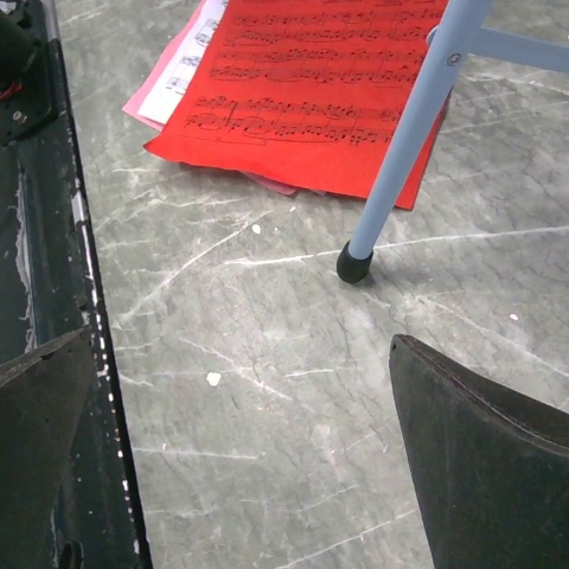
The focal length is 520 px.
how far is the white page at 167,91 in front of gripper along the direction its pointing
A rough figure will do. The axial distance from the jaws to the white page at 167,91 is 13 in.
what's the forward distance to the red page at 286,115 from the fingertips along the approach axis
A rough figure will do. The axial distance from the jaws to the red page at 286,115 is 10 in.
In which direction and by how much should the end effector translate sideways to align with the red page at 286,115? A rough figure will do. Relative to the jaws, the side-to-side position of the red page at 286,115 is 1 in to the right.
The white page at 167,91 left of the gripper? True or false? true
